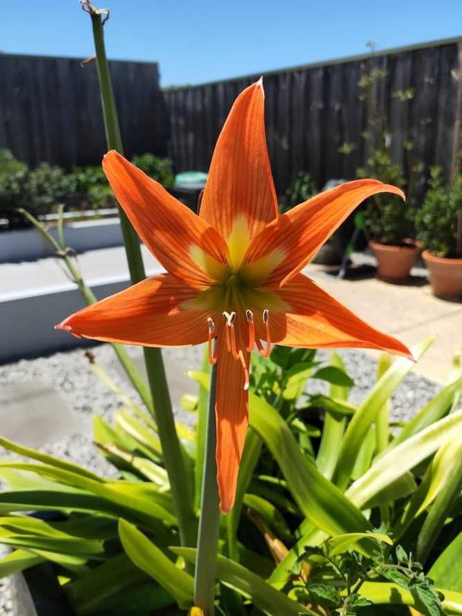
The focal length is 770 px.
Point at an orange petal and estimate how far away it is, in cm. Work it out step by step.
Position in the image: (229, 422)
Opposite edges: (225, 338), (226, 512)
Span in the image = sqrt((226 - 225)^2 + (512 - 338)^2) = 174 px
Physical span ≈ 7.4 cm
Distance from the camera = focal length * physical span / span in the image = 770 * 7.4 / 174 = 32.7 cm
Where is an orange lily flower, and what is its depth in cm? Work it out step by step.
Position in the image: (233, 273)
Opposite edges: (222, 511), (250, 86)
Span in the image = sqrt((250 - 222)^2 + (511 - 86)^2) = 426 px
Physical span ≈ 18.2 cm
Distance from the camera = focal length * physical span / span in the image = 770 * 18.2 / 426 = 32.9 cm
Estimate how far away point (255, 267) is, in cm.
33.1
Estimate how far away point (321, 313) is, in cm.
32.5
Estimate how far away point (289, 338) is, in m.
0.327
